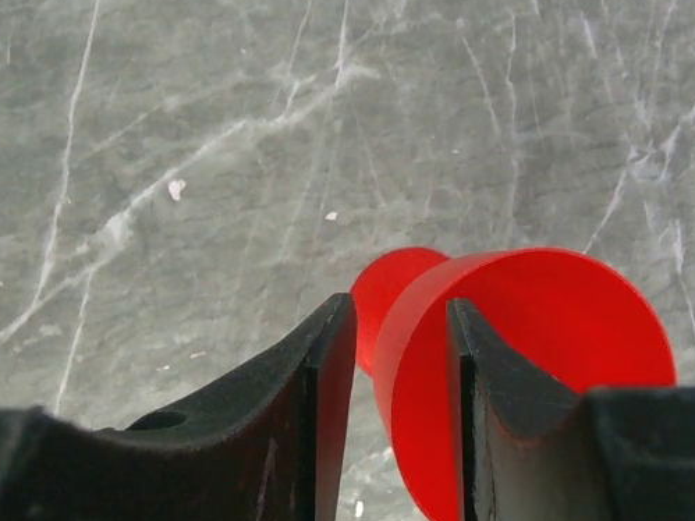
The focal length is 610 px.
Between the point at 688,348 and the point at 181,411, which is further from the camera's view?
the point at 688,348

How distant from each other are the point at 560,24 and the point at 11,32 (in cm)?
27.8

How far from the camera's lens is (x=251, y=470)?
2.53 inches

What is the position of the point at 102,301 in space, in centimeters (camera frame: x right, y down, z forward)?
(-11.4, 1.9, 30.2)

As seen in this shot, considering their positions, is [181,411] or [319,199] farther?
[319,199]

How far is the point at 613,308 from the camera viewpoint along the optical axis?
6.56 inches

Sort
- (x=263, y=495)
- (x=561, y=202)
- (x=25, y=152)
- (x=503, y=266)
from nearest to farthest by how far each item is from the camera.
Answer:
(x=263, y=495) < (x=503, y=266) < (x=25, y=152) < (x=561, y=202)

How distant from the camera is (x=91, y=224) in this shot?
30.0cm

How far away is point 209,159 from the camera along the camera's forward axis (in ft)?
1.002

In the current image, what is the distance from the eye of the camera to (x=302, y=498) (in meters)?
0.089

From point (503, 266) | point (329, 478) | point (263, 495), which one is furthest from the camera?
point (503, 266)

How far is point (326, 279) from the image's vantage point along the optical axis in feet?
1.033

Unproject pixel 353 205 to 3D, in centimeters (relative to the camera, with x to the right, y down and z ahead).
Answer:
(0.4, -2.9, 31.5)

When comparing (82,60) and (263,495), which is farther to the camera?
(82,60)

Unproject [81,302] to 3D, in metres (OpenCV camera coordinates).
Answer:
(-0.123, 0.020, 0.301)

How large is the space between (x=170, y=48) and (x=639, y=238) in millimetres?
275

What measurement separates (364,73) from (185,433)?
0.891 feet

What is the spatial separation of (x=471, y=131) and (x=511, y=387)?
25.8 centimetres

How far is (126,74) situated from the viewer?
0.982 ft

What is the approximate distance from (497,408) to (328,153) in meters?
0.250

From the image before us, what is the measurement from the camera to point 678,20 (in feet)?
1.098

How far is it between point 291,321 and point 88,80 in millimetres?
150

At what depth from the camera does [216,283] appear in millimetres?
308
